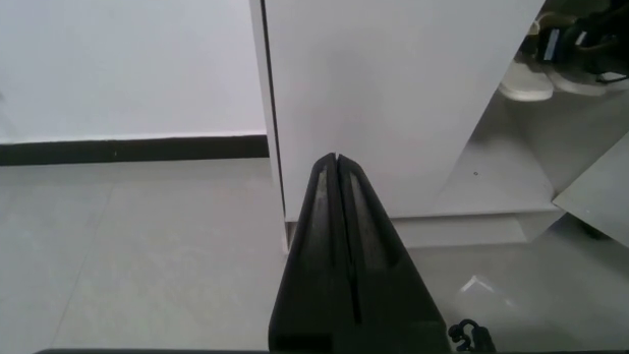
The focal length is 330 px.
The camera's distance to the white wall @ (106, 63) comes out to 55.4 cm.
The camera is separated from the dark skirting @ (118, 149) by 67.9 cm.
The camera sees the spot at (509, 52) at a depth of 31.1 cm.
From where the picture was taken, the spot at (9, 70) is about 55.2 cm away.
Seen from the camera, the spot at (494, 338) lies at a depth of 56.1 cm.
